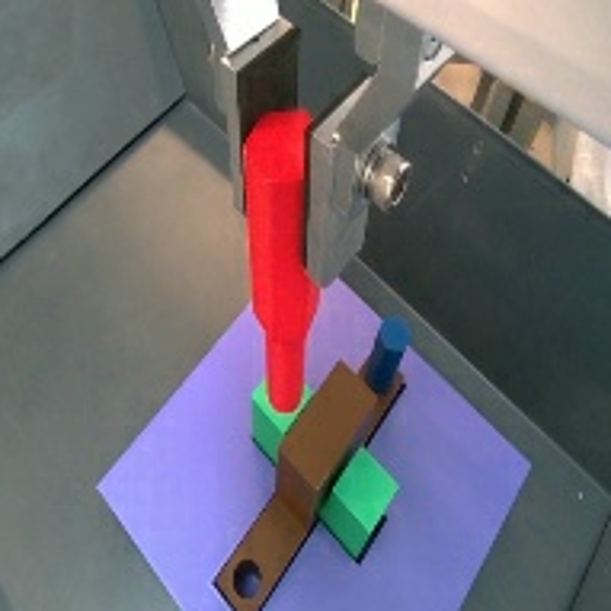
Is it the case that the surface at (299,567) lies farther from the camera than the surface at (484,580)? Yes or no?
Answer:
no
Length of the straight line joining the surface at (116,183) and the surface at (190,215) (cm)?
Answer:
8.9 centimeters
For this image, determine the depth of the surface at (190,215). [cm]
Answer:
52.1 centimeters
